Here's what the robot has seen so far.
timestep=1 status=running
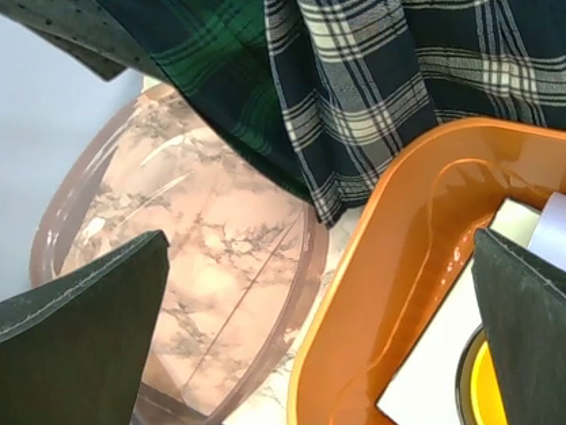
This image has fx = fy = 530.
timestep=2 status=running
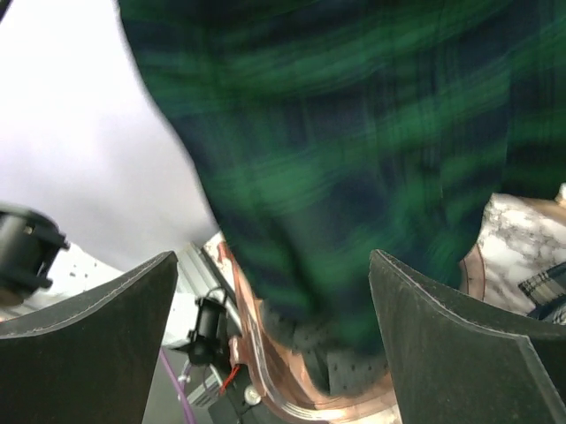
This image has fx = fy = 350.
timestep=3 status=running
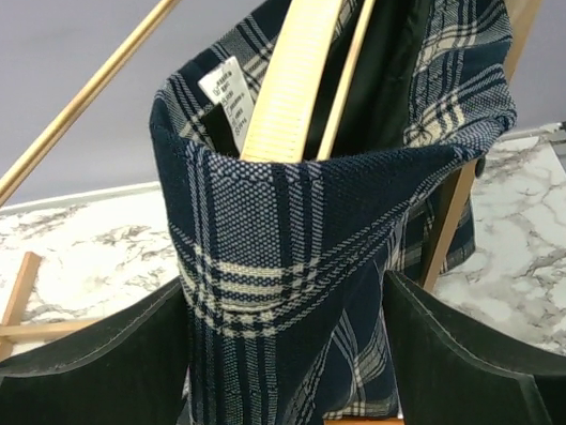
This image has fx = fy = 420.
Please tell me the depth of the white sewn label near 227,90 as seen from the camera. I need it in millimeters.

143

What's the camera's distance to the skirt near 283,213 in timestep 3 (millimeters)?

91

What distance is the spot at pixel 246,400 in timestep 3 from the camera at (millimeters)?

119

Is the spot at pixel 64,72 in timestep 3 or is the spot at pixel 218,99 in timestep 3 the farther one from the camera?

spot at pixel 64,72 in timestep 3

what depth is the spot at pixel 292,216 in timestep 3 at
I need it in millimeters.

92

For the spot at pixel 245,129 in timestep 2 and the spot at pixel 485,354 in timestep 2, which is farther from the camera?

spot at pixel 245,129 in timestep 2

